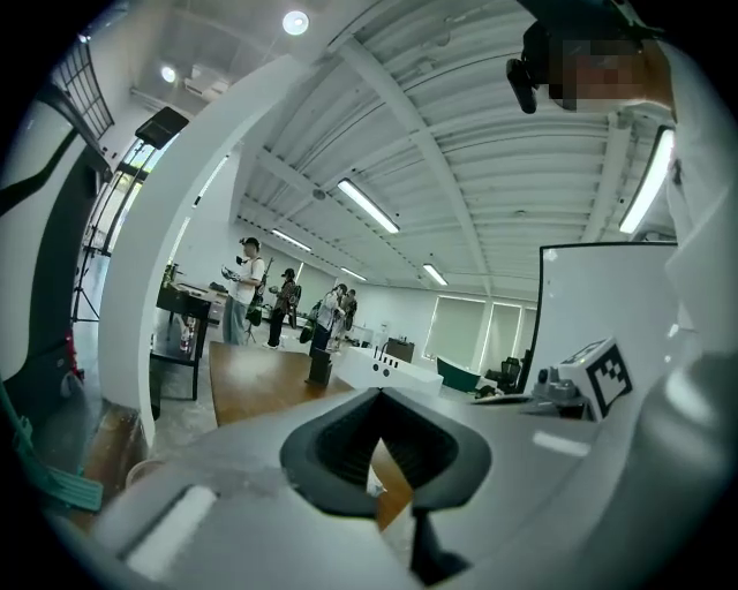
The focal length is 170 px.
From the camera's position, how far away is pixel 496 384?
3.291m

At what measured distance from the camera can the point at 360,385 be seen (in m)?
2.391

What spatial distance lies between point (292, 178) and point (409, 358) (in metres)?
4.533

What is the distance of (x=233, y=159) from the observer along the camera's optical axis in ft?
8.040

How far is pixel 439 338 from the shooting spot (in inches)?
167.27

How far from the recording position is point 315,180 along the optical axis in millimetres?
2347

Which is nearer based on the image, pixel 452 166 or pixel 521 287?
pixel 452 166

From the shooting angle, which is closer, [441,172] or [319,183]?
[441,172]

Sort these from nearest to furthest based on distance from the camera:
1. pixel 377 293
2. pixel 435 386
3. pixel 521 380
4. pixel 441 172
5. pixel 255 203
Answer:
1. pixel 521 380
2. pixel 441 172
3. pixel 435 386
4. pixel 255 203
5. pixel 377 293

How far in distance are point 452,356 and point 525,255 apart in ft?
9.334

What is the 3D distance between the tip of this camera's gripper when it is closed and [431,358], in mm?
4616

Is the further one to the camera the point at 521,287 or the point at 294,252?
the point at 294,252

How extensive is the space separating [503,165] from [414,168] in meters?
0.956

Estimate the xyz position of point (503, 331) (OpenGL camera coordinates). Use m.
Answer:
(3.204, -0.809, -3.665)

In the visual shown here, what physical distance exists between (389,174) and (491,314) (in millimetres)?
3907

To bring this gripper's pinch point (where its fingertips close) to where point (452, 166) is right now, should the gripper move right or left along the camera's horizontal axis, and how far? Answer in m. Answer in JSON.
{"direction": "right", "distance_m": 0.835}

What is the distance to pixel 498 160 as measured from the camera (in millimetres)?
1200

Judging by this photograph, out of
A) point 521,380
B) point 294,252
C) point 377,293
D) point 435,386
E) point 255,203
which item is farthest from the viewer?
point 377,293

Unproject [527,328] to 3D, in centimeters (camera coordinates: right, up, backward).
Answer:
(374.1, -74.0, -337.0)

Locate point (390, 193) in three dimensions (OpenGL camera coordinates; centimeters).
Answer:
(24.1, 147.4, -220.0)

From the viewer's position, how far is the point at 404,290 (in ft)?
15.981

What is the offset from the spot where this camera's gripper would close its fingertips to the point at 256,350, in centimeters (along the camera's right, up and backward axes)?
(-64.8, -23.5, -72.2)

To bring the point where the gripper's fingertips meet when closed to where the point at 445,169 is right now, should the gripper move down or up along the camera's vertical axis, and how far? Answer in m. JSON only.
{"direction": "up", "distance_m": 1.362}

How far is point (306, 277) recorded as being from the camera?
4621 millimetres

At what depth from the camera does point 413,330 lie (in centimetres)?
452.0

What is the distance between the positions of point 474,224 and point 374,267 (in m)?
3.054

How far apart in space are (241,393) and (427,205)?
8.796ft
